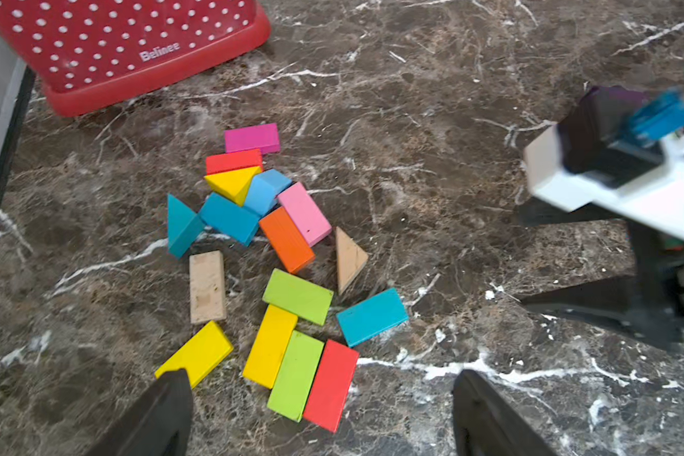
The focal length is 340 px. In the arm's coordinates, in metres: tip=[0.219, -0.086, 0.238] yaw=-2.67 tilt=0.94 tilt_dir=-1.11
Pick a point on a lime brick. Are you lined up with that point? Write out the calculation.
Lime brick: pixel (295, 375)
Spot straight below the gripper: (316, 382)
Gap right in the image ~ -0.018 m
Gap up in the image ~ 0.005 m
Image right, in the arm's axes = (cos(yaw), sin(yaw)) = (cos(-2.67), sin(-2.67)) = (-0.891, -0.454)
Image up, in the arm's axes = (-sin(yaw), cos(yaw)) = (0.454, -0.891)
Move = gap right * image right + gap up * image up = -0.018 * (-0.891, -0.454) + 0.005 * (0.454, -0.891) = (0.018, 0.004) m
Target = tip + move = (0.219, -0.086) + (0.018, 0.004) = (0.237, -0.082) m
Distance to move = sqrt(0.018**2 + 0.004**2) = 0.018 m
Lined up (within 0.02 m)? 0.018 < 0.02, so yes
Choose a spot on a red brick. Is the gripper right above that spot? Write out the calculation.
Red brick: pixel (331, 384)
Spot straight below the gripper: (316, 382)
Gap right in the image ~ 0.013 m
Gap up in the image ~ -0.002 m
Image right, in the arm's axes = (cos(yaw), sin(yaw)) = (cos(-2.67), sin(-2.67)) = (-0.891, -0.454)
Image up, in the arm's axes = (-sin(yaw), cos(yaw)) = (0.454, -0.891)
Move = gap right * image right + gap up * image up = 0.013 * (-0.891, -0.454) + (-0.002) * (0.454, -0.891) = (-0.012, -0.004) m
Target = tip + move = (0.219, -0.086) + (-0.012, -0.004) = (0.207, -0.090) m
Distance to move = sqrt((-0.012)**2 + (-0.004)**2) = 0.013 m
Lined up (within 0.02 m)? 0.013 < 0.02, so yes
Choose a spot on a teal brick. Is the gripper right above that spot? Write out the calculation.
Teal brick: pixel (371, 316)
Spot straight below the gripper: (316, 382)
Gap right in the image ~ 0.050 m
Gap up in the image ~ 0.049 m
Image right, in the arm's axes = (cos(yaw), sin(yaw)) = (cos(-2.67), sin(-2.67)) = (-0.891, -0.454)
Image up, in the arm's axes = (-sin(yaw), cos(yaw)) = (0.454, -0.891)
Move = gap right * image right + gap up * image up = 0.050 * (-0.891, -0.454) + 0.049 * (0.454, -0.891) = (-0.022, -0.066) m
Target = tip + move = (0.219, -0.086) + (-0.022, -0.066) = (0.197, -0.152) m
Distance to move = sqrt((-0.022)**2 + (-0.066)**2) = 0.070 m
Lined up (within 0.02 m)? 0.070 >= 0.02, so no
